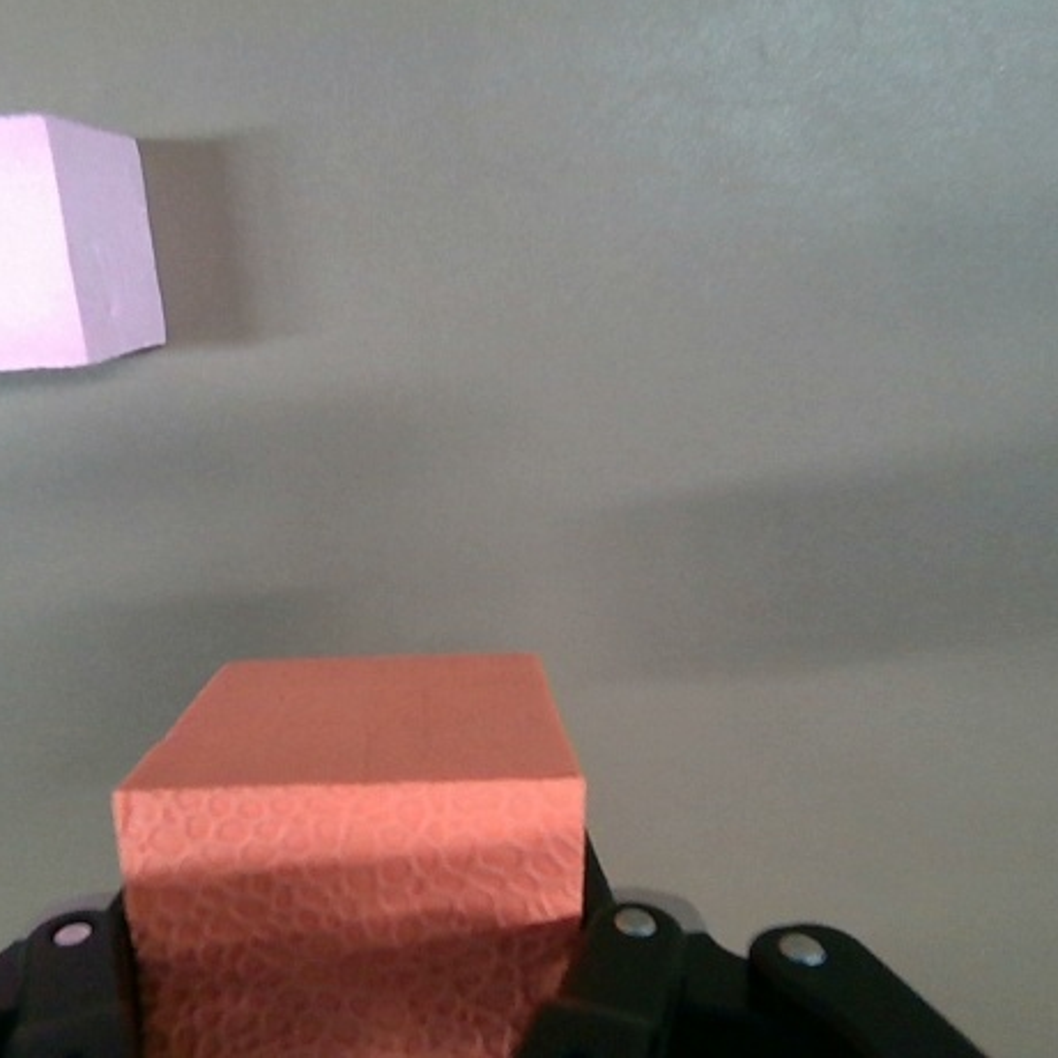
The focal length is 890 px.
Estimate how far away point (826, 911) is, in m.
0.33
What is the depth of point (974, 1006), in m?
0.33
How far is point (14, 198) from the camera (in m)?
0.22
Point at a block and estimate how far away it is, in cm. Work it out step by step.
Position in the image: (353, 833)
Edges: (120, 856), (583, 856)
Apparent size = 583 - 120 = 463 px
Physical size ≈ 6.3 cm
Depth = focal length · physical size / apparent size = 890 · 6.3 / 463 = 12.1 cm
